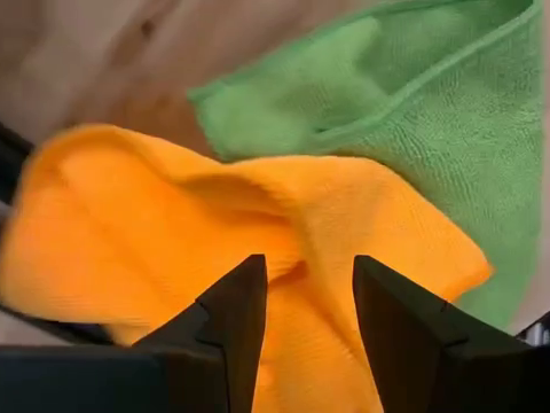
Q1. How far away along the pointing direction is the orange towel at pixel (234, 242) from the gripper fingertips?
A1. 1.8 inches

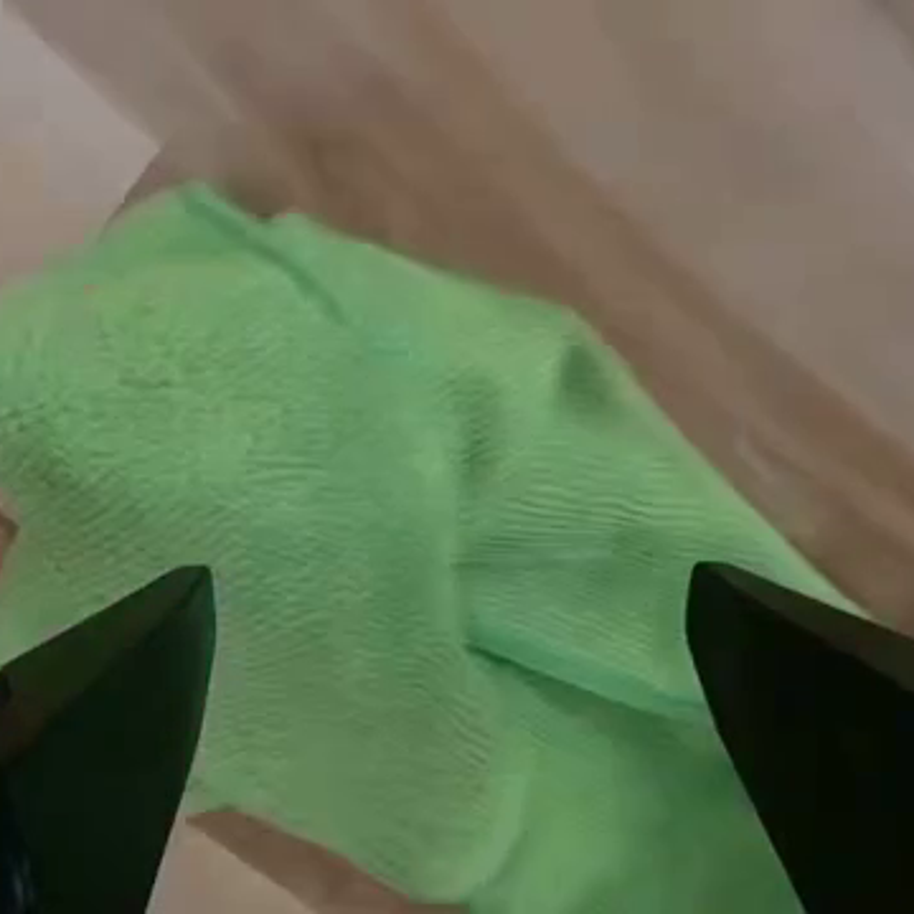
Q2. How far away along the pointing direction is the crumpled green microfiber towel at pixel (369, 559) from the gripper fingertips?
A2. 2.2 inches

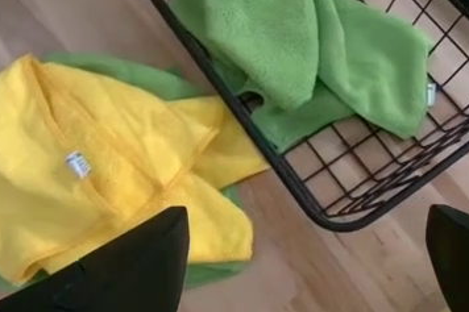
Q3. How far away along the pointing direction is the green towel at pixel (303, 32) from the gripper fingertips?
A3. 9.9 inches

